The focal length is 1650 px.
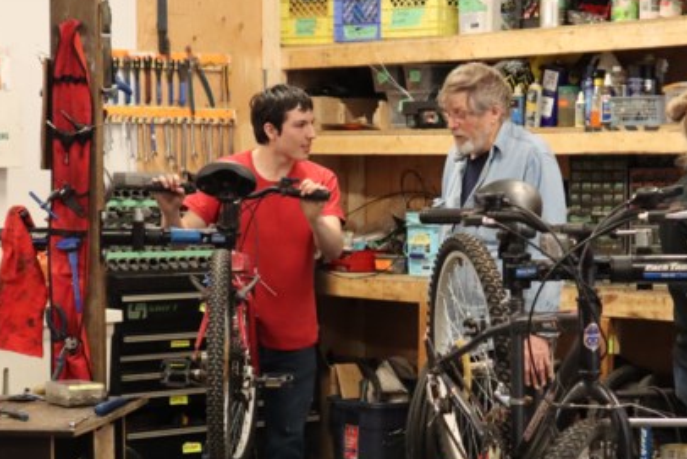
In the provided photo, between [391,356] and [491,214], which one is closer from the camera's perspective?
[491,214]

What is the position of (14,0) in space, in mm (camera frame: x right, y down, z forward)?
(-1385, -958, 7076)

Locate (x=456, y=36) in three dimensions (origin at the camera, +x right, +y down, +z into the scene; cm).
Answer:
(48, -81, 702)

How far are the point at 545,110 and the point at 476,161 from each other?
140 centimetres

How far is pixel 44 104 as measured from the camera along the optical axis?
15.8 feet

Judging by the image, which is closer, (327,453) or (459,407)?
(459,407)

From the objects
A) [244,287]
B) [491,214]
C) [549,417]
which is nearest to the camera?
[491,214]

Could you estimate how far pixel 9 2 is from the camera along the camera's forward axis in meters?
7.06

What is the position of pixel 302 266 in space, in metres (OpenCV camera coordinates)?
(-0.14, 0.13, 5.59)

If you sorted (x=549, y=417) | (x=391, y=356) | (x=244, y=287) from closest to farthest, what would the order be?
(x=549, y=417) → (x=244, y=287) → (x=391, y=356)

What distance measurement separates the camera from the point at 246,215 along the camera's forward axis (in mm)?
5563

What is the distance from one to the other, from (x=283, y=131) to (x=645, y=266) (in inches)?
93.0

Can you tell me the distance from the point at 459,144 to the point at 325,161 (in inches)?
109

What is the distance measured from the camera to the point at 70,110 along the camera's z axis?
4.74 m

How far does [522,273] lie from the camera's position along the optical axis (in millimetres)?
3429

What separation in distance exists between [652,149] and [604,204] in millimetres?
727

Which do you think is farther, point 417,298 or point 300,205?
point 417,298

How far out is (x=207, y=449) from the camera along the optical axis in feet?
17.0

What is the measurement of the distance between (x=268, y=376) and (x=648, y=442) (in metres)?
1.25

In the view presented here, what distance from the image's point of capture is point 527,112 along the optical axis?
6.73 meters

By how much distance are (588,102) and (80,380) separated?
8.66ft

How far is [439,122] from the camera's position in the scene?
725 cm

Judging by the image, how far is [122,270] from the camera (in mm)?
6754
